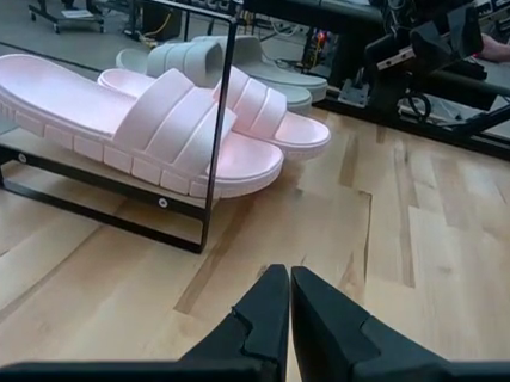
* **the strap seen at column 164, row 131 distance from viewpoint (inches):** 11
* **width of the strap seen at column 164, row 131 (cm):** 6
